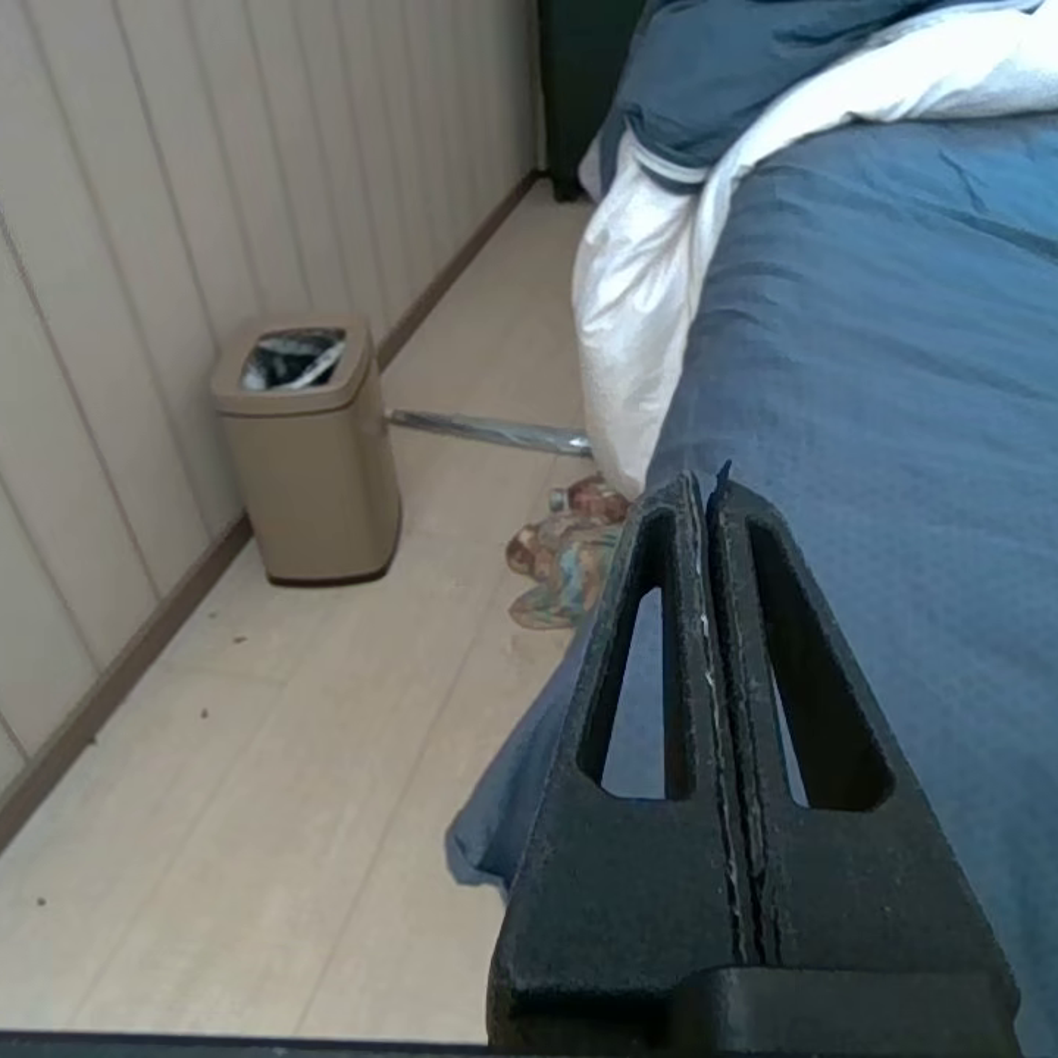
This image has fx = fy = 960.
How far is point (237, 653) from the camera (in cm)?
98.7
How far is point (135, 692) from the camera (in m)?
0.944
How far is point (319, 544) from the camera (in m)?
1.047
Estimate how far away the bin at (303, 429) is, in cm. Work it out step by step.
True size: about 29.8 cm
Edges: (285, 317), (329, 583)
Apparent size = sqrt((329 - 285)^2 + (583 - 317)^2) = 270 px
Depth = focal length * true size / apparent size = 960 * 29.8 / 270 = 106.0 cm
